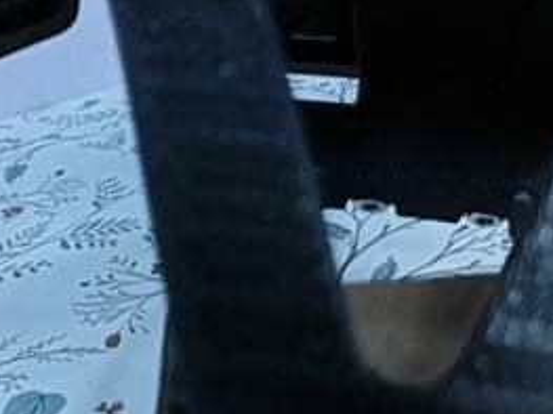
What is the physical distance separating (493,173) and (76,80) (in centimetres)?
48.4

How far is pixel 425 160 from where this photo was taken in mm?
115

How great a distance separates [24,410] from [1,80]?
36.8cm

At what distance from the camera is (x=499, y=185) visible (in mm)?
112

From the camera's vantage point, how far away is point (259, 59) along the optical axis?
0.135 ft

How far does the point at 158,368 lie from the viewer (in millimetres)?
222

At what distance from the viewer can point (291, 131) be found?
40 millimetres

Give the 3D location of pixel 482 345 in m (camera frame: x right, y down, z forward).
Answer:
(0.010, 0.007, 0.035)

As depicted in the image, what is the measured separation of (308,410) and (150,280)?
0.24 meters

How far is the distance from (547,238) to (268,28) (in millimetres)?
20

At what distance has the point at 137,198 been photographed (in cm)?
34.8

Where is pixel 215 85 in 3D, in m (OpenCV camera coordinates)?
(-0.003, -0.007, 0.041)

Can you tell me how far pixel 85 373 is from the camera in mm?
222

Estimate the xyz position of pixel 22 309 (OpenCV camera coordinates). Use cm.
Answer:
(-9.7, 3.8, 26.0)

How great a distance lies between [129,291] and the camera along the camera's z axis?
0.882ft

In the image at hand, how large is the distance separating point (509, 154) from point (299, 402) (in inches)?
3.51

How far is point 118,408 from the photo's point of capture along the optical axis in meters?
0.20
